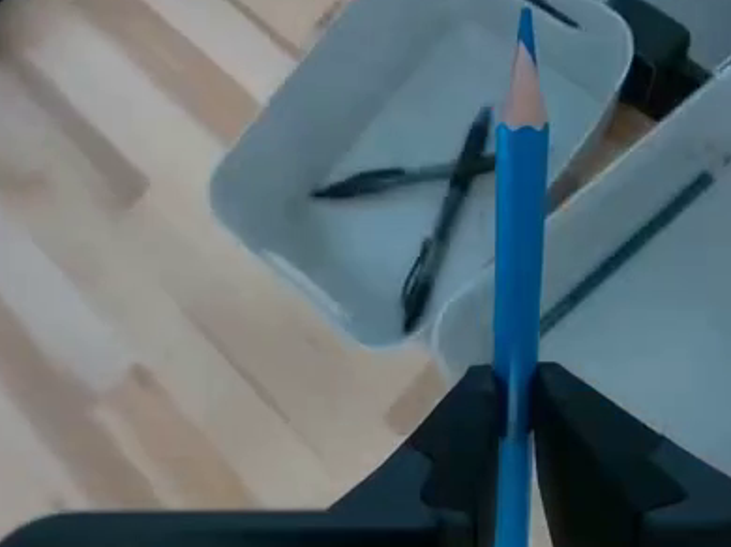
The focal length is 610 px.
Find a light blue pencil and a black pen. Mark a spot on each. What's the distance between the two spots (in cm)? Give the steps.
Light blue pencil: at (522, 135), depth ≈ 8.3 cm
Black pen: at (422, 276), depth ≈ 34.9 cm
Gap across the image ≈ 3.2 cm
Depth gap = 34.9 - 8.3 = 26.6 cm
Total distance = √(gap across the image² + depth gap²) = √(3.2² + 26.6²) = 26.8 cm
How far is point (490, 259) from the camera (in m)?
0.349
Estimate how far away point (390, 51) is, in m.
0.349
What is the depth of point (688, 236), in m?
0.331
